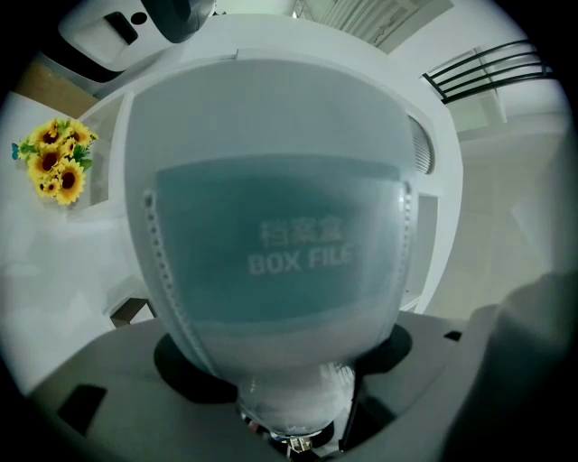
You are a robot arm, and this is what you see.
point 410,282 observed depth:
456 mm
